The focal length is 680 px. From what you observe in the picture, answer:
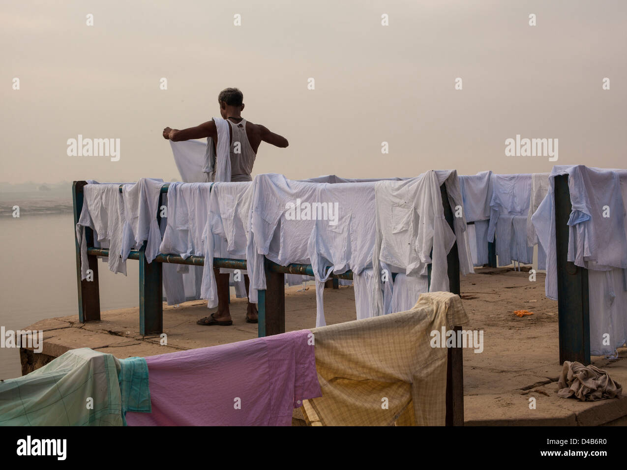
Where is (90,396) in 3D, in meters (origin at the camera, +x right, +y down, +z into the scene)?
(-0.72, 0.52, 2.19)

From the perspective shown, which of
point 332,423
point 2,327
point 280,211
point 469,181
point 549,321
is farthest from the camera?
point 469,181

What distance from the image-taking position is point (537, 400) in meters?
4.09

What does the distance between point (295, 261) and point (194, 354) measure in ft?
9.50

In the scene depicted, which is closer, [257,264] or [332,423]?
[332,423]

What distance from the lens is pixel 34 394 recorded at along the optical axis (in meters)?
2.11

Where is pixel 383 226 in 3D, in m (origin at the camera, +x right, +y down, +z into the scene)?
(0.47, -0.05, 4.59)

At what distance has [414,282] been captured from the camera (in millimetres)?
4420

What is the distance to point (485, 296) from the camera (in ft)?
27.7

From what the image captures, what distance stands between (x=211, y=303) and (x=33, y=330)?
2.17 metres

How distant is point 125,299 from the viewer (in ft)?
34.2

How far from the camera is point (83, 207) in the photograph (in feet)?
24.1

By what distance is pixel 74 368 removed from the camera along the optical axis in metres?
2.18

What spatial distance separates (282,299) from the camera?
564cm

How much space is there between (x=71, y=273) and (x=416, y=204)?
9838mm

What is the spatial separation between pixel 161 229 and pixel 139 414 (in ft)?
14.4

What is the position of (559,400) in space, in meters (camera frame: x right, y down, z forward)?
(1.46, 0.99, 4.07)

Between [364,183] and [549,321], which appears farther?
[549,321]

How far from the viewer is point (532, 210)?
948 cm

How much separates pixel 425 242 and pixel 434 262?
0.46ft

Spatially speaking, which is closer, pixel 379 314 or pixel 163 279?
pixel 379 314

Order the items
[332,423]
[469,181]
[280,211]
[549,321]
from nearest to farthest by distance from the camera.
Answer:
[332,423] → [280,211] → [549,321] → [469,181]

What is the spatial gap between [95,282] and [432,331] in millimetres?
5288
